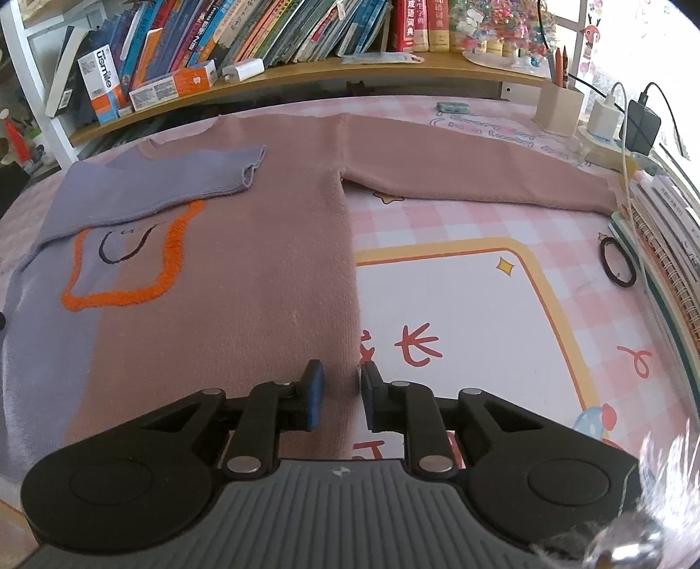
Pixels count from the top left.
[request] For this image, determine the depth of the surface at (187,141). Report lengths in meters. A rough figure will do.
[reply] About 0.36 meters
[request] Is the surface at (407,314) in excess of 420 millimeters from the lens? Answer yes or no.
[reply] No
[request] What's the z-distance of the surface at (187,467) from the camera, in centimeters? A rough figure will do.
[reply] About 5 centimeters
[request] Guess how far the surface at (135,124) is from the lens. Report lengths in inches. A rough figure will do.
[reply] About 20 inches
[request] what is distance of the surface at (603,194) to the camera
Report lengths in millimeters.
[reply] About 250 millimeters
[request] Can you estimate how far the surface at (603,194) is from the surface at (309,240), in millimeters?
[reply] About 310 millimeters
